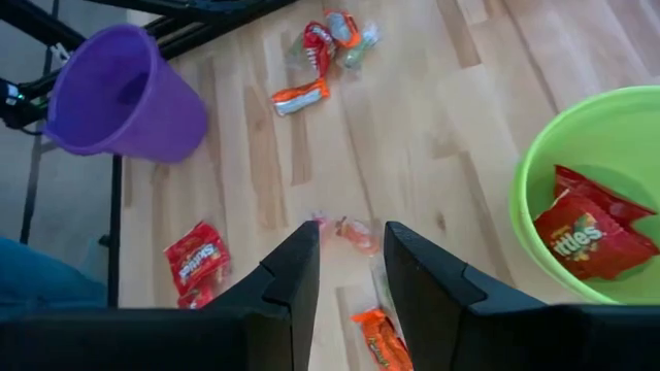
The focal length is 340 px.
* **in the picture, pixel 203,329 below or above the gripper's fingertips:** Below.
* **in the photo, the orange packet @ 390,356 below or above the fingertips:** Below.
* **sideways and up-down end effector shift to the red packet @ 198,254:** Left by 0.18 m, then down by 0.18 m.
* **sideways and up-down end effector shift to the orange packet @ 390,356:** Right by 0.05 m, then down by 0.21 m.
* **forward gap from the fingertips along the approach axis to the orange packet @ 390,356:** 0.14 m.
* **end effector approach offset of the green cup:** 0.17 m.
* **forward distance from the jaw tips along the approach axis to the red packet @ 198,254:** 0.27 m.
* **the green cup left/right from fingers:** Right by 0.21 m.
